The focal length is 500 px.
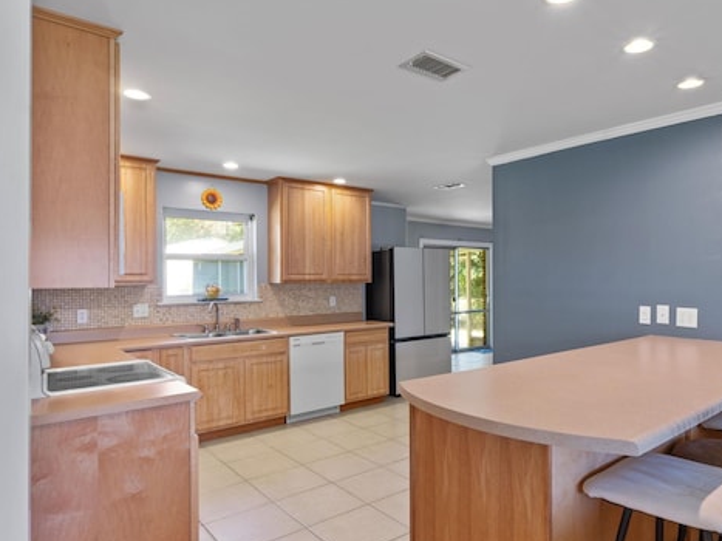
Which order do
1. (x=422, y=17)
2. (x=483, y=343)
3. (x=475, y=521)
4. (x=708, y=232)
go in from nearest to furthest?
(x=475, y=521)
(x=422, y=17)
(x=708, y=232)
(x=483, y=343)

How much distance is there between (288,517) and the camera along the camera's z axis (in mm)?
2880

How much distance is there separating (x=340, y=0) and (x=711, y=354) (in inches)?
92.9

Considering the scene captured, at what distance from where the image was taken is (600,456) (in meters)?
1.58

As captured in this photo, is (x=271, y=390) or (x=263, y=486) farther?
(x=271, y=390)

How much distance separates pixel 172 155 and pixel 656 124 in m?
3.60

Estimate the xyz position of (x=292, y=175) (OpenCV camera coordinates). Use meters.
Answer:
(-0.64, -0.91, 4.91)

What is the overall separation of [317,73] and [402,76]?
43 cm

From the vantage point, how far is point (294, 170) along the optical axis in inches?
185

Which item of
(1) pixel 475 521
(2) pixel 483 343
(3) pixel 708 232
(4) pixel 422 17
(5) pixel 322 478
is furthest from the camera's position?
(2) pixel 483 343

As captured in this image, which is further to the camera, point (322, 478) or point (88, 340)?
point (88, 340)

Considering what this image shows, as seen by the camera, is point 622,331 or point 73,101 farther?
point 622,331

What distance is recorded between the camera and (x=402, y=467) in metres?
3.51

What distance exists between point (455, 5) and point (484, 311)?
7.90 meters

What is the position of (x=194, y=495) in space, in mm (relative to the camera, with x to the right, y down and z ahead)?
(-728, 996, 2253)

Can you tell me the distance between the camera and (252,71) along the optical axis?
2.53 m

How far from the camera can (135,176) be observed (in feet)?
14.2

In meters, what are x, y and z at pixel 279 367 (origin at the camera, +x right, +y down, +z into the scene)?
(-0.74, 0.90, 4.66)

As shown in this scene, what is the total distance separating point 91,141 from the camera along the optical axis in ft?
6.59

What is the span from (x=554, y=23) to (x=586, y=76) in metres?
0.62

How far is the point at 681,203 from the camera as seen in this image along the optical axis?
297 centimetres

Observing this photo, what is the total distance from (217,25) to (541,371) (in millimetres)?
1948

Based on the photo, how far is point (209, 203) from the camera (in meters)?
4.92
